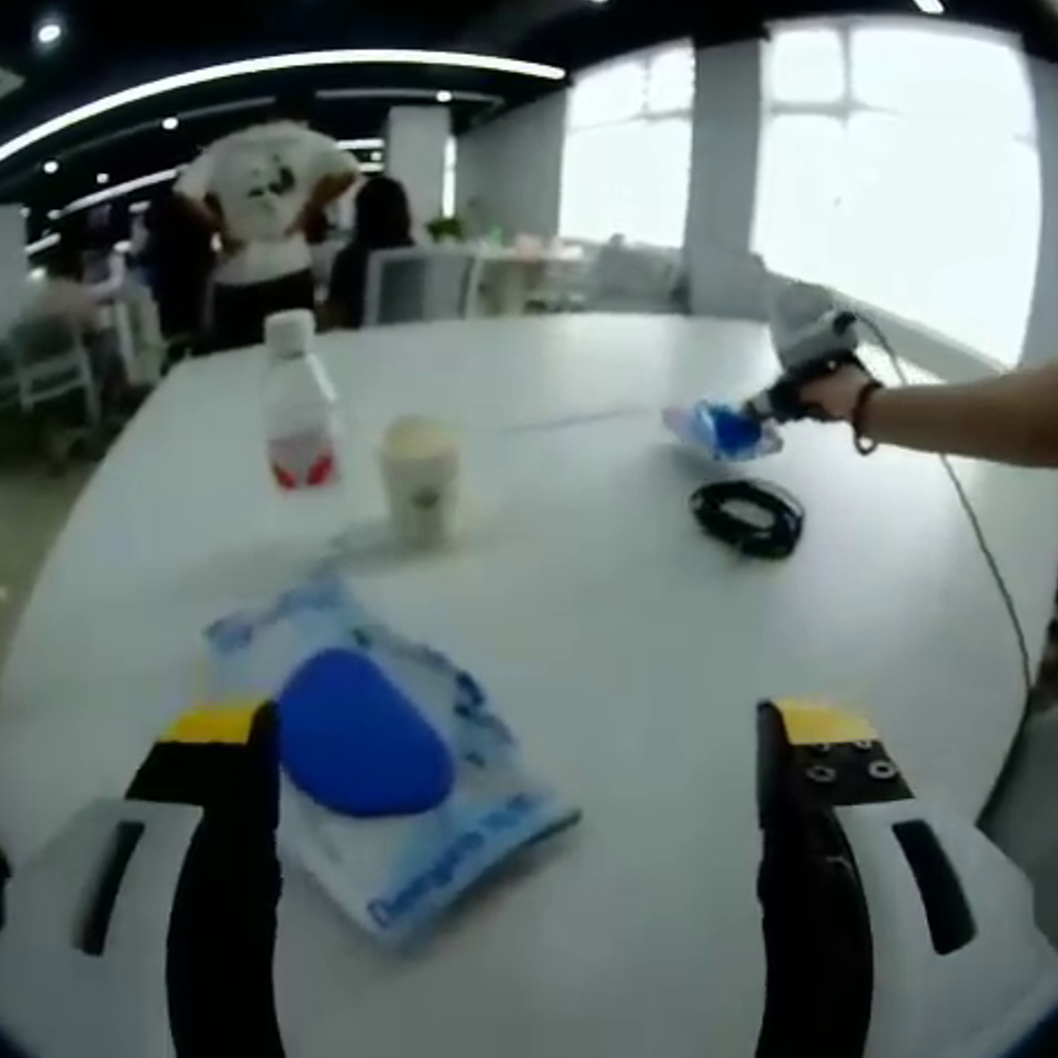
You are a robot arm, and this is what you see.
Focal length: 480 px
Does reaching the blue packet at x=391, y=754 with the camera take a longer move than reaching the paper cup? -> no
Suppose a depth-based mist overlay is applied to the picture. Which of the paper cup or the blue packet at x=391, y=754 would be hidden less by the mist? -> the blue packet
